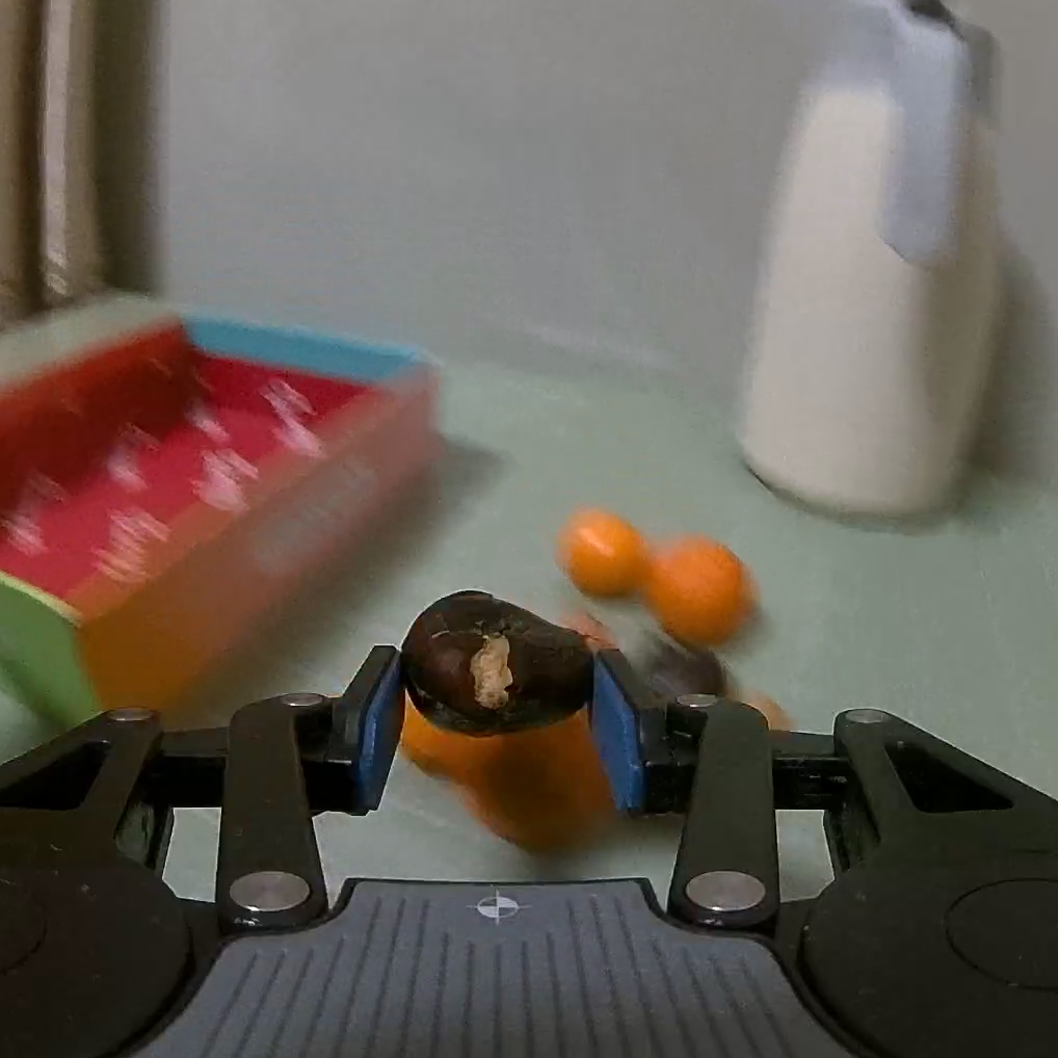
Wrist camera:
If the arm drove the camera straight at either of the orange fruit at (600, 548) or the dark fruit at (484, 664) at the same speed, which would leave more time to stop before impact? the orange fruit
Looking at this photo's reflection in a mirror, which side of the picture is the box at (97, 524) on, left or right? right
